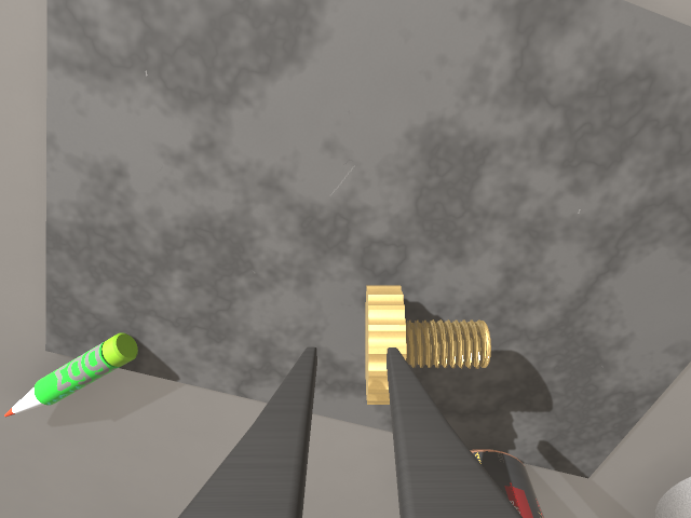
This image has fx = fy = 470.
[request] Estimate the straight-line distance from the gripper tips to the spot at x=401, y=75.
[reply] About 9.9 cm
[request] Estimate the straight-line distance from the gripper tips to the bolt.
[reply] About 4.7 cm
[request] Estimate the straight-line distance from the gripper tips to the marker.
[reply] About 14.4 cm
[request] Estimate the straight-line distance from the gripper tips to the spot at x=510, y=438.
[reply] About 15.1 cm
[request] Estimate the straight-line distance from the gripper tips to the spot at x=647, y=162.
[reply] About 13.5 cm
